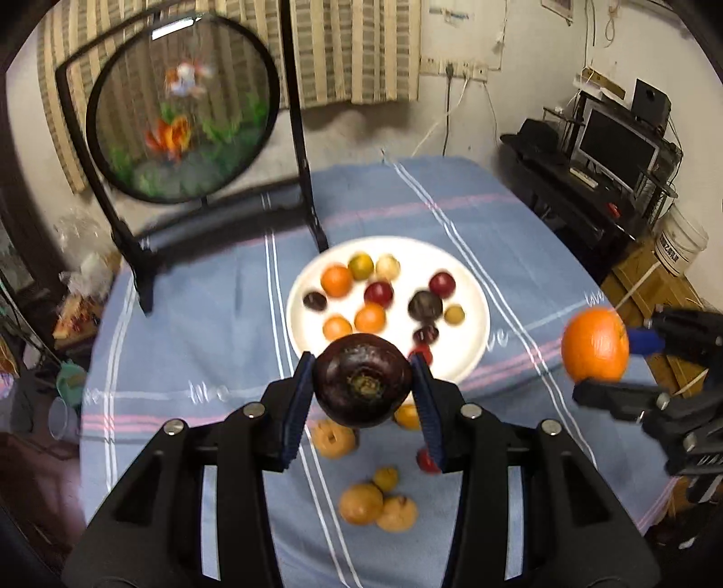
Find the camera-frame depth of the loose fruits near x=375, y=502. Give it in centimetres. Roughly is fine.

20 cm

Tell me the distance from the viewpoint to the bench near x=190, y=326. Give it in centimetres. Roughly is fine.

36 cm

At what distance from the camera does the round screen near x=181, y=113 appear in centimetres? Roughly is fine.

27 cm

